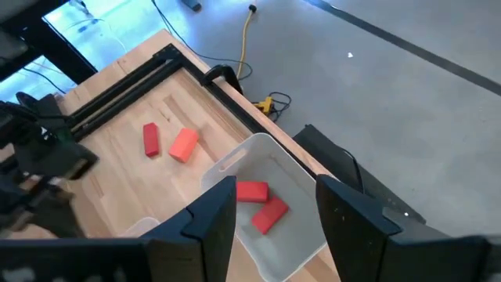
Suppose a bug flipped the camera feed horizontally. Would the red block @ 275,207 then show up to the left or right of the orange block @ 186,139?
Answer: Left.
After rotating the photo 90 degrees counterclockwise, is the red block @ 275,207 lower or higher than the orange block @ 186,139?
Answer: Higher.
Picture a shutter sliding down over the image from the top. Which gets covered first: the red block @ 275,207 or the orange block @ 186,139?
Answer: The orange block.
